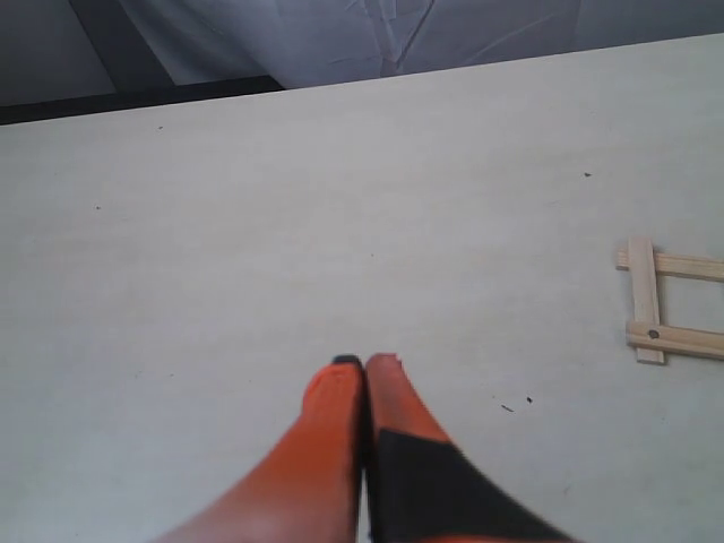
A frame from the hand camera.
the spot at x=695, y=294 depth estimate	45.4 centimeters.
the spot at x=224, y=32 depth estimate	84.4 centimeters.
camera range to the spot at x=188, y=77	100.3 centimeters.
the spot at x=55, y=235 distance from viewpoint	56.2 centimeters.
further back: the spot at x=157, y=304 or the spot at x=173, y=442	The spot at x=157, y=304.
camera range to the spot at x=453, y=105	62.5 centimeters.
3D dist the spot at x=695, y=294 to the spot at x=157, y=304	45.3 centimeters.
